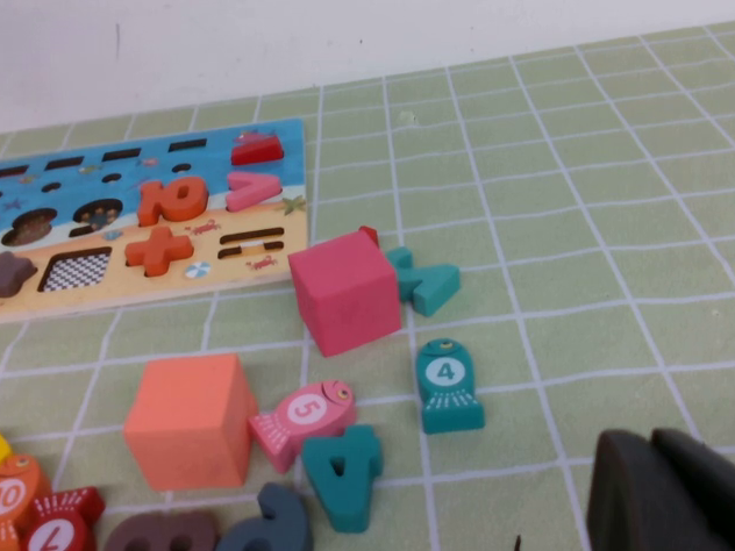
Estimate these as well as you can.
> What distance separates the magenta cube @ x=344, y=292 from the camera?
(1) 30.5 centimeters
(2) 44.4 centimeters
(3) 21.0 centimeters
1
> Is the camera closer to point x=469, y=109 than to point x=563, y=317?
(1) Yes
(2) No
2
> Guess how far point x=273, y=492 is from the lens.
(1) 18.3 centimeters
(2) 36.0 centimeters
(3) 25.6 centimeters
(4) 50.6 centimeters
3
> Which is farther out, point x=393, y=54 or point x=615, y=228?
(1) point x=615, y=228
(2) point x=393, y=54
2
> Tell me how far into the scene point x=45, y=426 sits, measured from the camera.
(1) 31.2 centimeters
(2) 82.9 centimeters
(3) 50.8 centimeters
1
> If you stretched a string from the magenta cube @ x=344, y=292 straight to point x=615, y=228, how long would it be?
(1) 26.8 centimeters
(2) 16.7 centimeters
2
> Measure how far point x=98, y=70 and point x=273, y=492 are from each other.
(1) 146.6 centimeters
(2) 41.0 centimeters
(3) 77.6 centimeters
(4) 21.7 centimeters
2
